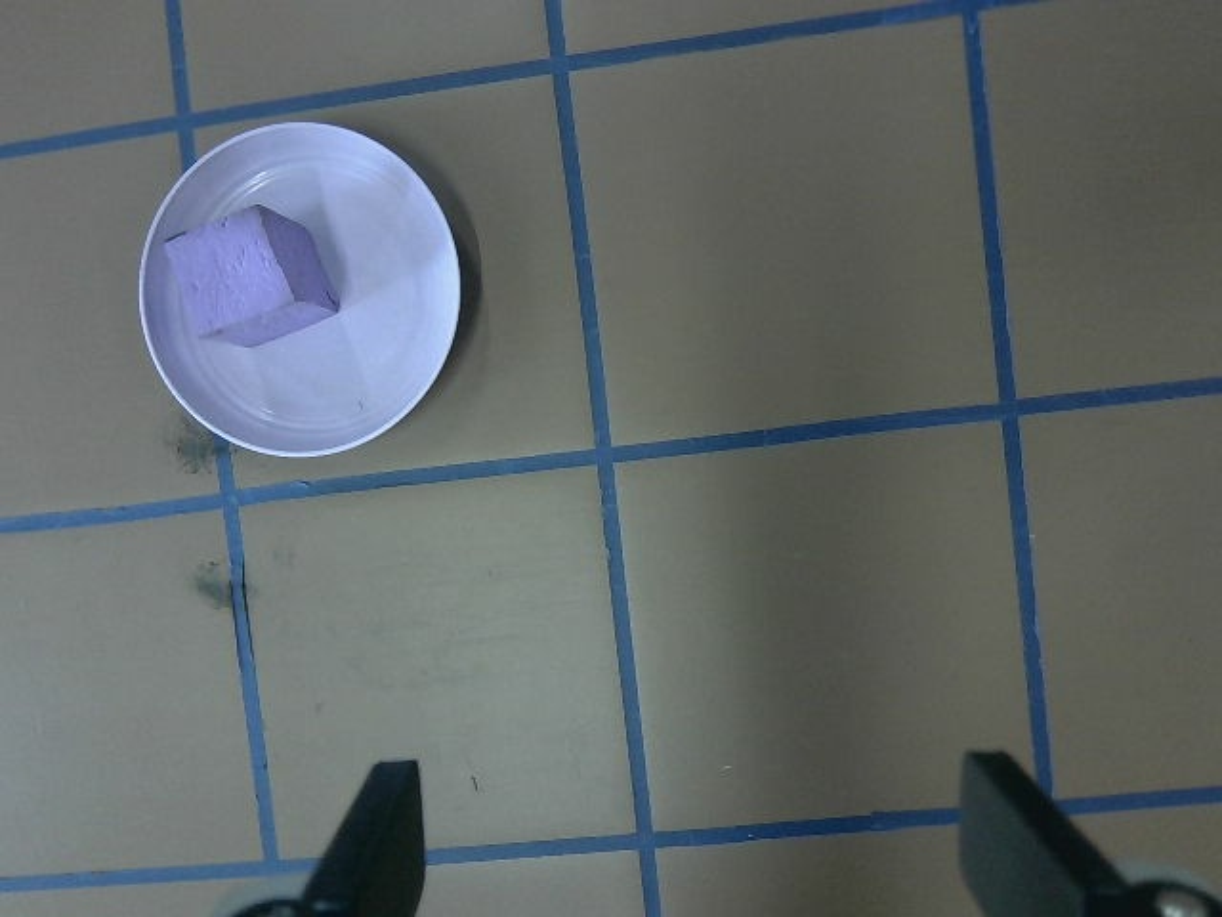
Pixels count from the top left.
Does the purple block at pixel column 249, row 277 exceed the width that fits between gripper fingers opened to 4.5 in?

no

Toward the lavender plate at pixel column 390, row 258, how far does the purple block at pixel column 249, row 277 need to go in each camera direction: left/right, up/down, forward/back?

right: 2.5 in / up: 0.9 in / forward: 2.1 in

